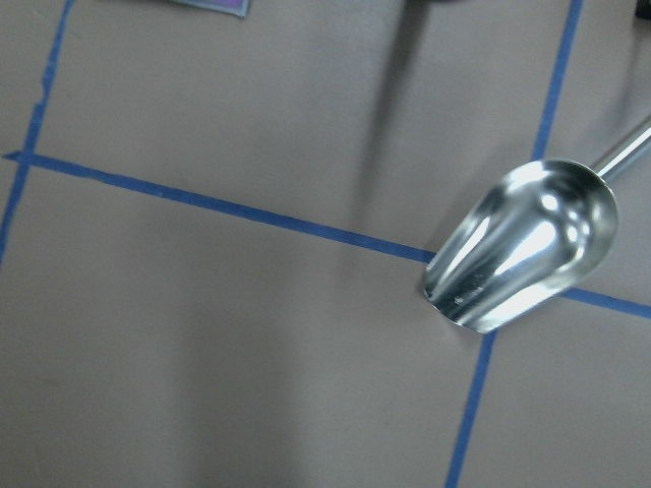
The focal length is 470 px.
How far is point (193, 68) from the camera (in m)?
0.383
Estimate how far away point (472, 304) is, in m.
0.365
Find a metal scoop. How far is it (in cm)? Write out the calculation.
Position in the image: (543, 228)
Opposite edges: (505, 175), (595, 265)
Size in the image = sqrt((595 - 505)**2 + (265 - 175)**2) = 127 px
Actual size ~ 9.5 cm
Depth = focal length * actual size / size in the image = 470 * 9.5 / 127 = 35.2 cm
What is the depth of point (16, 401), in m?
0.377
